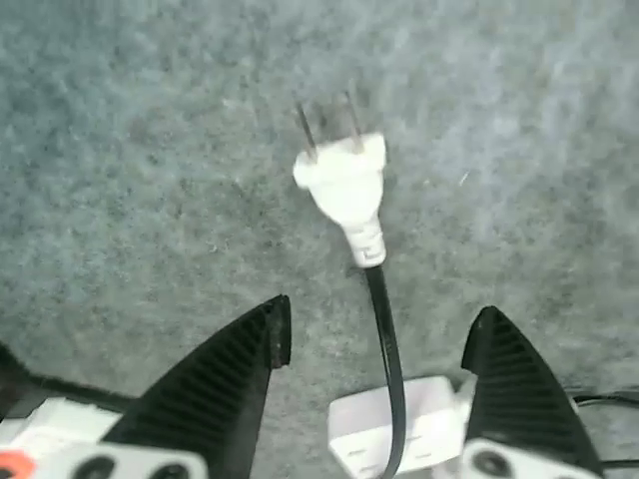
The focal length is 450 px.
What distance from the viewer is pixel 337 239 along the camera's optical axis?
5.48 inches

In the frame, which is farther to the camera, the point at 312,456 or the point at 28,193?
the point at 312,456

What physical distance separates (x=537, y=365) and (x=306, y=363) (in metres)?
0.095

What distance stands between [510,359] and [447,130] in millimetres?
58

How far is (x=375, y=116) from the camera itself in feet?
0.382

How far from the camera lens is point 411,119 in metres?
0.116

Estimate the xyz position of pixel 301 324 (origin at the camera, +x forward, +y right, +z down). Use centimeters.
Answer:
(16.1, -1.0, 3.0)

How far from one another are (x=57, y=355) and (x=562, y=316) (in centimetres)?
19.4

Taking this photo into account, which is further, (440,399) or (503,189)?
(440,399)

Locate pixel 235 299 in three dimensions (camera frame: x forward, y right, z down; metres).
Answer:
(0.158, -0.033, 0.021)

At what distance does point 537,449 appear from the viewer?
7.6cm

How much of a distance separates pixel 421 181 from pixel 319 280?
0.048 meters

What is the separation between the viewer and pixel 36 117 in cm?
12.7

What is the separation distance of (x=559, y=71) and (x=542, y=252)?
0.172ft

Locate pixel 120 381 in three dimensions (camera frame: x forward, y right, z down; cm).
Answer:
(19.2, -8.9, 6.0)

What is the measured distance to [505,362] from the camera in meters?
0.098

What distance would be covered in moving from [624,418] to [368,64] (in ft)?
0.534

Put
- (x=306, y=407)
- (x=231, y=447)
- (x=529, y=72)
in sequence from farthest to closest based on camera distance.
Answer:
(x=306, y=407) → (x=529, y=72) → (x=231, y=447)

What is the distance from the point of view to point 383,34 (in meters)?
0.105

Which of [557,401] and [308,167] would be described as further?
[308,167]

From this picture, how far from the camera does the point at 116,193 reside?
0.454 ft

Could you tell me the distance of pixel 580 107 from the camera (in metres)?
0.110

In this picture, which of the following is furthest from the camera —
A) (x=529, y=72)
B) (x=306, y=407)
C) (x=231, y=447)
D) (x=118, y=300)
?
(x=306, y=407)
